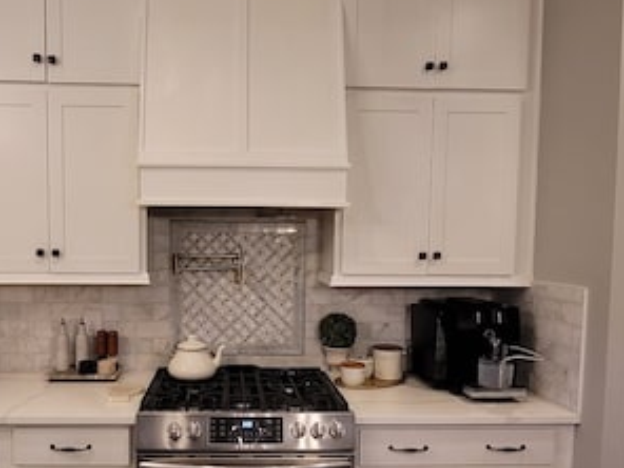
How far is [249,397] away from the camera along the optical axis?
219 cm

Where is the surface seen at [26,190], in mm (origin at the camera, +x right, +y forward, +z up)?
(-1161, 2245, 175)

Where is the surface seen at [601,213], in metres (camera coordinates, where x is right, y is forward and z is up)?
(0.98, 2.18, 0.06)

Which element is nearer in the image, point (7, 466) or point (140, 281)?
point (7, 466)

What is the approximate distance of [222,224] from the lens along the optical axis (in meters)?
2.69

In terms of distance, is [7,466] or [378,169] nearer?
[7,466]

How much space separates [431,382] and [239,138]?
1.31m

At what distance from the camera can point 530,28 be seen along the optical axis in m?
2.58

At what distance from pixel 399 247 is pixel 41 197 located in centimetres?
149

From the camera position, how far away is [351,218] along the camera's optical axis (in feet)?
8.13

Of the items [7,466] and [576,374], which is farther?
[576,374]

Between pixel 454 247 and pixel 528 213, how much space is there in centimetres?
33

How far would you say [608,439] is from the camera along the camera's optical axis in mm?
2124

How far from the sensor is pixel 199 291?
268 centimetres

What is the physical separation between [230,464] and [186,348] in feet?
1.89

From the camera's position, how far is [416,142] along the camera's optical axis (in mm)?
2518

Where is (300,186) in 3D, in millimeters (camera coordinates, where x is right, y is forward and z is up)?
(-59, 2320, 179)

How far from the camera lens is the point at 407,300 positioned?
284cm

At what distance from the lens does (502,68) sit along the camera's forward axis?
2559 mm

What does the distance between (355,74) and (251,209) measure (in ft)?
2.40

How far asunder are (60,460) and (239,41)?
1.72m
